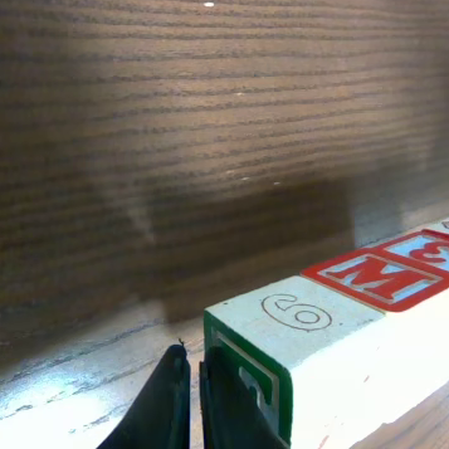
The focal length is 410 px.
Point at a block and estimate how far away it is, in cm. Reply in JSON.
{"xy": [349, 337], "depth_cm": 8.2}
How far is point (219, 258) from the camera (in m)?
0.129
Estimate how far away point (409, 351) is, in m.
0.094
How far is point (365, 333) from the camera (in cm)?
8.4
